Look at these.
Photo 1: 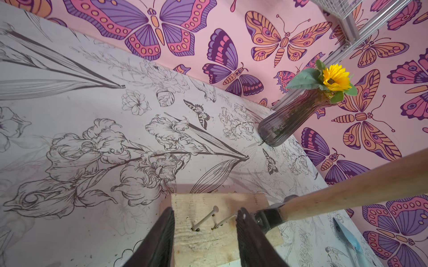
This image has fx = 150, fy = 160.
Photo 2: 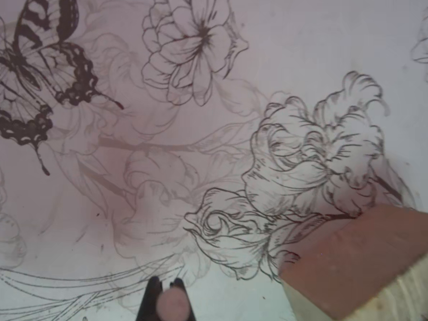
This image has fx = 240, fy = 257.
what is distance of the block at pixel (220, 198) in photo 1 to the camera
0.236m
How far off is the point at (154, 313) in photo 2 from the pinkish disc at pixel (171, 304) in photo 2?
0.007m
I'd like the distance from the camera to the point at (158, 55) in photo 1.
0.451m
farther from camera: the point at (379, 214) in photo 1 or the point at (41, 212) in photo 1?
the point at (379, 214) in photo 1
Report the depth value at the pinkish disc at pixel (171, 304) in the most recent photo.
0.072m
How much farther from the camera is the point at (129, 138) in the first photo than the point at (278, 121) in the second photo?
0.105m
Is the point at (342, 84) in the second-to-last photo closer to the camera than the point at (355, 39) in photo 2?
no
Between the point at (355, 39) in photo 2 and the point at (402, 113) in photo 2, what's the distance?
0.055m
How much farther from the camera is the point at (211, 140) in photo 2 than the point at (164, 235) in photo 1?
0.052m
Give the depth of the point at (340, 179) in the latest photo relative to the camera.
0.165m
